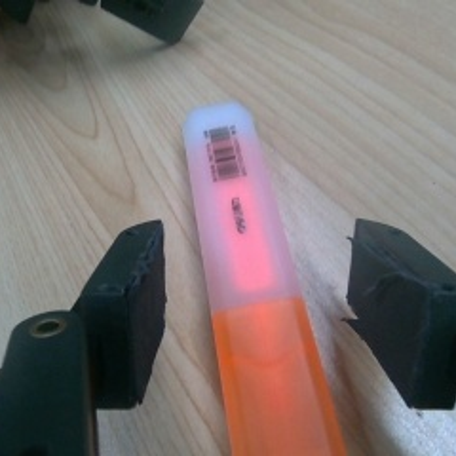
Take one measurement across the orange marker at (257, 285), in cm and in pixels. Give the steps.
Real size ≈ 2.3 cm
Opposite edges: (210, 298), (294, 276)
Size in pixels = sqrt((294 - 210)^2 + (298 - 276)^2) = 87 px
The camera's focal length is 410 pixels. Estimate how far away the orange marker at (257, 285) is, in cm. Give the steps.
Distance from the camera = focal length * real size / size in pixels = 410 * 2.3 / 87 = 10.8 cm
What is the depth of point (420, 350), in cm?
7.0
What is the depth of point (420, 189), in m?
0.136
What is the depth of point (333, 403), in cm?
10.4
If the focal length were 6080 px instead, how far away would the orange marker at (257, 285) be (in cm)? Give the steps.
Distance from the camera = focal length * real size / size in pixels = 6080 * 2.3 / 87 = 160.7 cm
